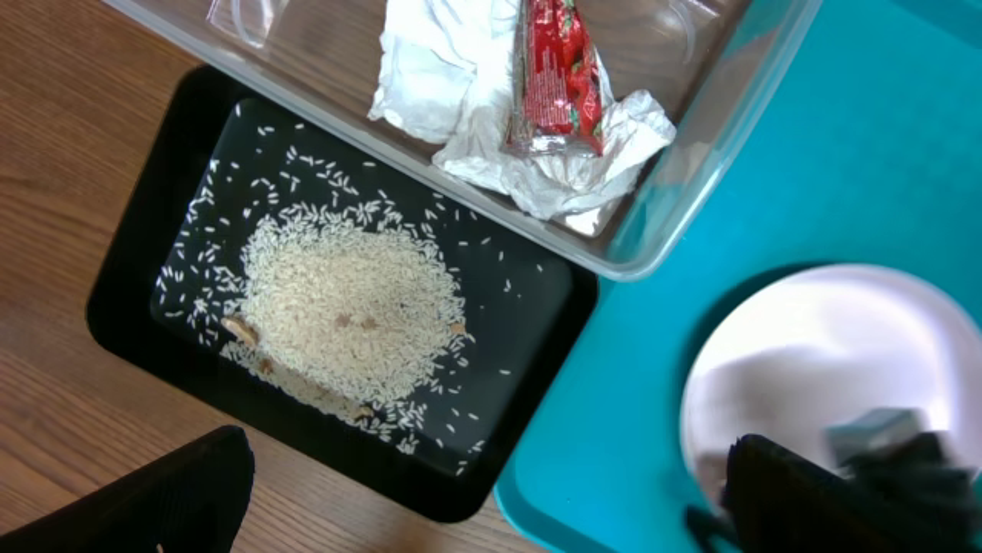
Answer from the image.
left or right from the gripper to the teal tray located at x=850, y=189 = Right.
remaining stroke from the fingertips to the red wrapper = 20.4 centimeters.
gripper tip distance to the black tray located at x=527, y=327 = 23.2 centimeters.
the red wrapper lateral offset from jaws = Right 3.5 centimeters.
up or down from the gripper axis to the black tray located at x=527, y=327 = Down.
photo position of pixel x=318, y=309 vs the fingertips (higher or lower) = Higher.
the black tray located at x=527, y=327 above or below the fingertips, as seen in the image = Above.
